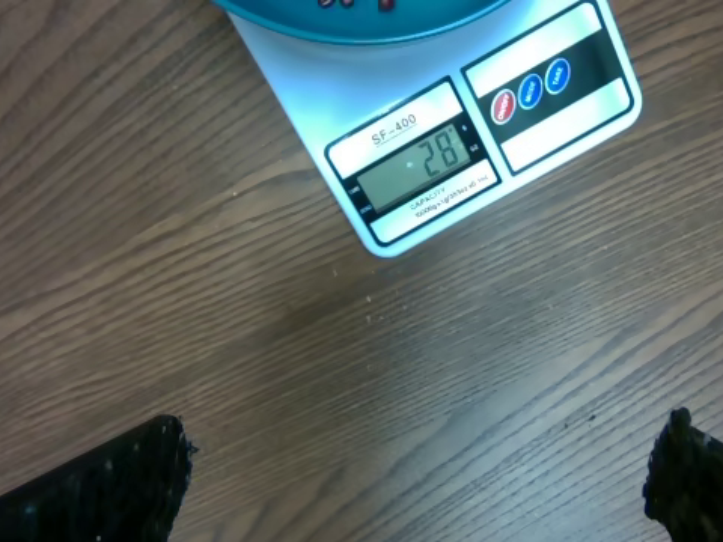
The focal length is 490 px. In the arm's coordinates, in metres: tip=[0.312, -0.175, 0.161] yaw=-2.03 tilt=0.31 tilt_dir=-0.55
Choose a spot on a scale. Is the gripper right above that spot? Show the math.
Scale: pixel (437, 118)
Spot straight below the gripper: (417, 289)
Offset right in the image ≈ 0.009 m
Offset up in the image ≈ 0.085 m
Image right, in the arm's axes = (cos(yaw), sin(yaw)) = (cos(-2.03), sin(-2.03)) = (-0.443, -0.896)
Image up, in the arm's axes = (-sin(yaw), cos(yaw)) = (0.896, -0.443)
Move = offset right × image right + offset up × image up = 0.009 × (-0.443, -0.896) + 0.085 × (0.896, -0.443) = (0.072, -0.046) m
New position = tip + move = (0.312, -0.175) + (0.072, -0.046) = (0.384, -0.221) m
Distance to move = √(0.072² + (-0.046)²) = 0.085 m
Lined up (within 0.02 m)? 0.085 ≥ 0.02, so no
